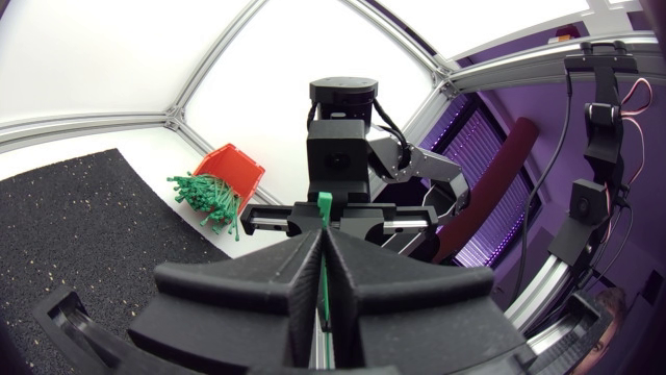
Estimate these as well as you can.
**Question:** Point 351,177 vs point 394,106, which is nearer the lens?
a) point 394,106
b) point 351,177
**Answer:** b

**Question:** How far back is point 521,197 relative to point 244,149, as seen by the camera?
a) 278.8 inches
b) 139.6 inches
c) 69.9 inches
**Answer:** c

**Question:** How far does the camera sit from point 151,260?
a) 5.3 inches
b) 11.2 inches
**Answer:** b

**Question:** Point 467,49 — depth?
a) 36.5 inches
b) 12.2 inches
c) 21.1 inches
**Answer:** c

